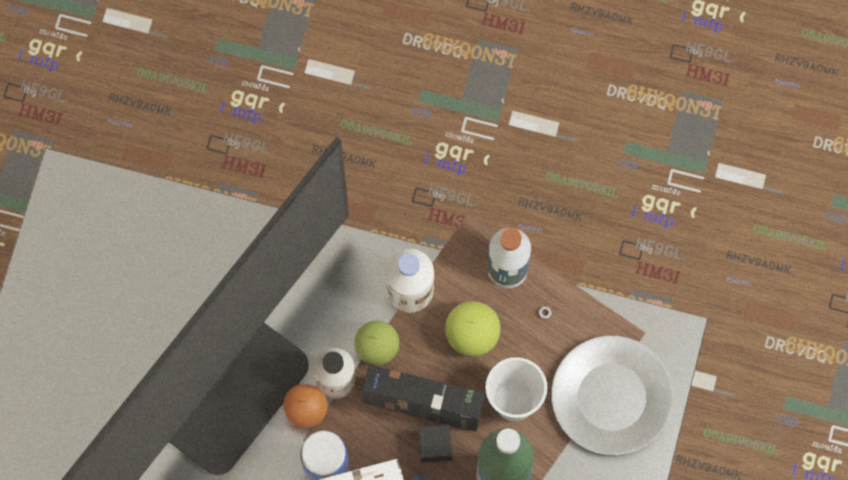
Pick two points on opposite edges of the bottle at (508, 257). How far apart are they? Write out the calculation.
Real size ≈ 5.5 cm
Opposite edges: (489, 256), (528, 259)
Size in pixels = sqrt((528 - 489)^2 + (259 - 256)^2) = 39 px
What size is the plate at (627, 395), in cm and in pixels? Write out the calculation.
Real size ≈ 17.1 cm
Opposite edges: (552, 395), (672, 395)
Size in pixels = 672 - 552 = 120 px
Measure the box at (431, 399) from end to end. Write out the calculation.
Real size ≈ 16.9 cm
Opposite edges: (364, 383), (481, 412)
Size in pixels = sqrt((481 - 364)^2 + (412 - 383)^2) = 121 px
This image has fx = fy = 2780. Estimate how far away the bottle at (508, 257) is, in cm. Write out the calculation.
Depth = focal length * real size / size in pixels = 2780 * 5.5 / 39 = 392.1 cm
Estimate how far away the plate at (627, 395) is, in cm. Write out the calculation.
Depth = focal length * real size / size in pixels = 2780 * 17.1 / 120 = 396.2 cm
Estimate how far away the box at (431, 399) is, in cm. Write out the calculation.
Depth = focal length * real size / size in pixels = 2780 * 16.9 / 121 = 388.3 cm
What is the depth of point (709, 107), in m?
4.785
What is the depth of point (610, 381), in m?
3.983
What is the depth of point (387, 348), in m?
3.946
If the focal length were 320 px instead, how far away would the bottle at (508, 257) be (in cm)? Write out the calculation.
Depth = focal length * real size / size in pixels = 320 * 5.5 / 39 = 45.1 cm
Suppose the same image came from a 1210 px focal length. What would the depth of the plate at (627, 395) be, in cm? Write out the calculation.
Depth = focal length * real size / size in pixels = 1210 * 17.1 / 120 = 172.4 cm
